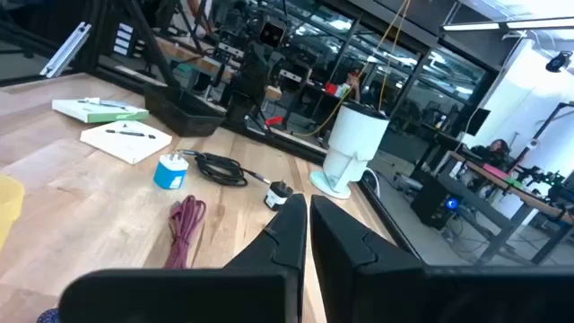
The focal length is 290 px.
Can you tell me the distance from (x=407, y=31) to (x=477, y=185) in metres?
2.590

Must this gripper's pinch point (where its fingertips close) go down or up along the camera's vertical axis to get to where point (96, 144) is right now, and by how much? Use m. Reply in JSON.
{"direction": "up", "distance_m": 0.041}

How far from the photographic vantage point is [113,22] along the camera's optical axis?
0.662m

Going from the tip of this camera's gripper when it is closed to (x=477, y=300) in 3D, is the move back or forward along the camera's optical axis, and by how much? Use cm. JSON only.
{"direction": "back", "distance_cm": 7.4}

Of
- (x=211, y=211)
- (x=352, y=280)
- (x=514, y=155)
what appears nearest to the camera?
(x=352, y=280)

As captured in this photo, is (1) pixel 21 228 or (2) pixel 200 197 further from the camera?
(2) pixel 200 197

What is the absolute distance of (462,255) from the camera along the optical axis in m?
3.000

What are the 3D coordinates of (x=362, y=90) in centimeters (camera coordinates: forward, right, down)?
(480.8, 126.3, -114.4)

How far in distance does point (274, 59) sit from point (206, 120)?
182 millimetres

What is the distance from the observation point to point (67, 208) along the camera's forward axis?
302mm

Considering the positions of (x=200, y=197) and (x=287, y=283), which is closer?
(x=287, y=283)

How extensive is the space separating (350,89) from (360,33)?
106.9cm

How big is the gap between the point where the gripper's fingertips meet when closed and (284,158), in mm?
619

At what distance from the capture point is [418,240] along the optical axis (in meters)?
2.840

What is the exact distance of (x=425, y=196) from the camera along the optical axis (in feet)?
11.394

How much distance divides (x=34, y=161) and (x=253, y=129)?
0.469 meters

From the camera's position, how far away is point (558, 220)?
271.4cm

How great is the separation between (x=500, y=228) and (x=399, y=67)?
2.853m

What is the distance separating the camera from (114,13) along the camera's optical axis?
64.8cm

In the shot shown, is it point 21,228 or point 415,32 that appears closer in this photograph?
point 21,228

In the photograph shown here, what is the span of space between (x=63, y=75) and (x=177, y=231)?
504mm

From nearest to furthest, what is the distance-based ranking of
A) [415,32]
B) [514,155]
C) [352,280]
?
[352,280] < [514,155] < [415,32]

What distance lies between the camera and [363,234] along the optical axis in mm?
73

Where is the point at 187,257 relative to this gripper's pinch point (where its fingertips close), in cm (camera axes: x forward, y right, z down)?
(20.4, -11.6, 8.7)

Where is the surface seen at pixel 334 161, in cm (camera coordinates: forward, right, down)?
(64.1, 10.5, 0.5)

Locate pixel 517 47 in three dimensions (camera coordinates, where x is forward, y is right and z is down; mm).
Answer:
(4339, 3485, -1689)

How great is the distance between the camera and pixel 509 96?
4424 millimetres
